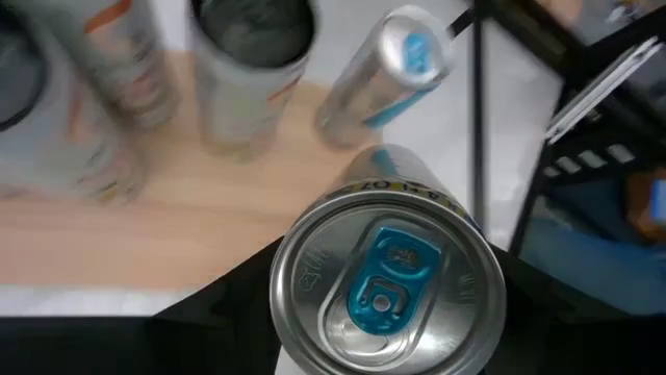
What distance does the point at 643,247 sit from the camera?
76.9 centimetres

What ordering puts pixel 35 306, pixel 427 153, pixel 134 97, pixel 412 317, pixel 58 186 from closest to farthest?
1. pixel 412 317
2. pixel 58 186
3. pixel 134 97
4. pixel 35 306
5. pixel 427 153

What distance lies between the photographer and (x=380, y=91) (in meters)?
0.207

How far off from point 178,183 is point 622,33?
529mm

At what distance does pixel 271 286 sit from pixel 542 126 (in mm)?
503

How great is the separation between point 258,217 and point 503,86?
0.373 metres

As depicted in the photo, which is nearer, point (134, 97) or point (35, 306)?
point (134, 97)

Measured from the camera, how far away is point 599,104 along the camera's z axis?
1.629 ft

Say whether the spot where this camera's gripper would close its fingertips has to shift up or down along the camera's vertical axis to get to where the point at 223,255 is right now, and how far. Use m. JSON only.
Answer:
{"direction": "down", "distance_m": 0.032}

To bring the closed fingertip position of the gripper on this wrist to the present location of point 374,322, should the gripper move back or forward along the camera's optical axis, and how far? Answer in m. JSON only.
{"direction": "back", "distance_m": 0.034}

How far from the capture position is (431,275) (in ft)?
0.246

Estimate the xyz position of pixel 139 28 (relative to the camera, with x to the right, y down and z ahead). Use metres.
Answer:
(-0.093, -0.078, 0.159)

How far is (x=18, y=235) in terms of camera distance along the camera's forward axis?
0.225 meters

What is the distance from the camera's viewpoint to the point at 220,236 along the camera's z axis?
0.267 m

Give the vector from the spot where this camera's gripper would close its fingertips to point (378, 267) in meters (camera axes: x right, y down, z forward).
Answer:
(-0.001, -0.002, -0.034)

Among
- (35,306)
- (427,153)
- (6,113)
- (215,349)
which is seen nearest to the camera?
(215,349)

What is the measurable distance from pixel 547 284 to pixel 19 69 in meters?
0.168

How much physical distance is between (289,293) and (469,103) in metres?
0.417

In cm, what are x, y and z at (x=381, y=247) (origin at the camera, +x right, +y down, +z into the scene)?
(1.0, 1.3, 7.5)

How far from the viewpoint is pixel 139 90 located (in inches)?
8.17

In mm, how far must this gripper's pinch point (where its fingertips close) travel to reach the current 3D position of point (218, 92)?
109

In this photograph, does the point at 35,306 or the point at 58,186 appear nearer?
the point at 58,186

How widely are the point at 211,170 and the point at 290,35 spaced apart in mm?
160

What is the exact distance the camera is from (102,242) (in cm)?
24.0

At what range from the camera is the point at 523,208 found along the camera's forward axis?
0.430 m

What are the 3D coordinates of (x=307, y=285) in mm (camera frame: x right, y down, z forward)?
(-6, 21, 76)

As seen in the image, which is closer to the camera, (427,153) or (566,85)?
(427,153)
